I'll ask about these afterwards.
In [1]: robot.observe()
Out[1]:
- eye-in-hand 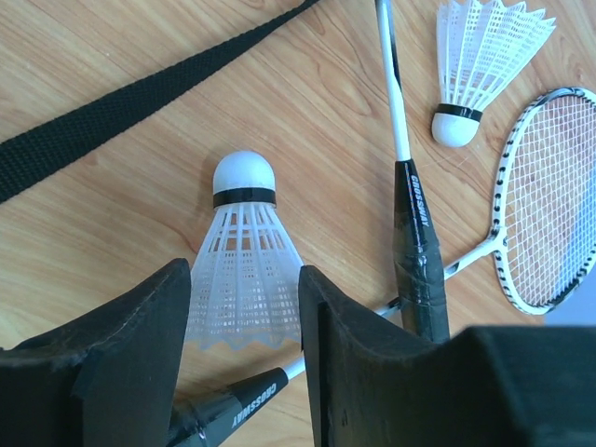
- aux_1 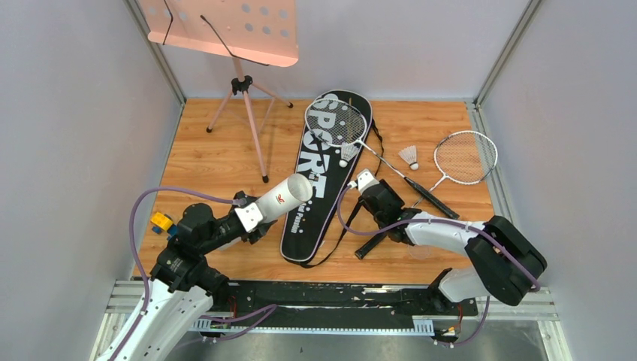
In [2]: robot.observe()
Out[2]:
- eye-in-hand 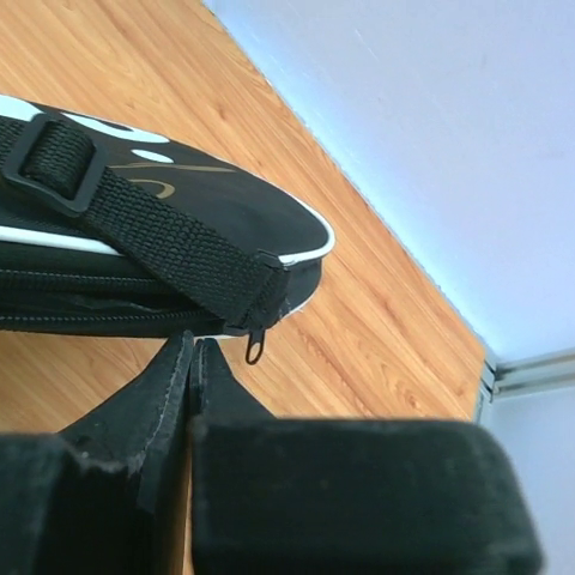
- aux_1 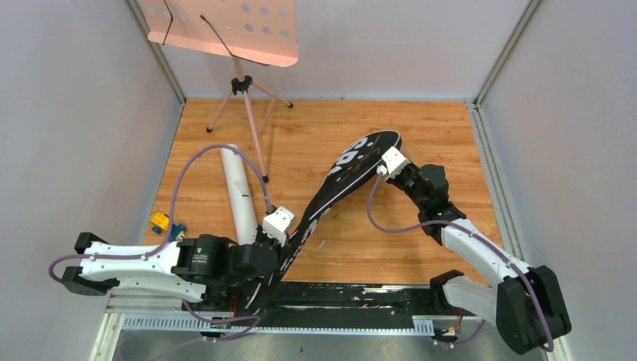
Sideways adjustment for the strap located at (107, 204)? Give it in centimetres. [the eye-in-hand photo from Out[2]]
2 cm left
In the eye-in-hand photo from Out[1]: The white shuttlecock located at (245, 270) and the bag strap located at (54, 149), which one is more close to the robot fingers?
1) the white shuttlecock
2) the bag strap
1) the white shuttlecock
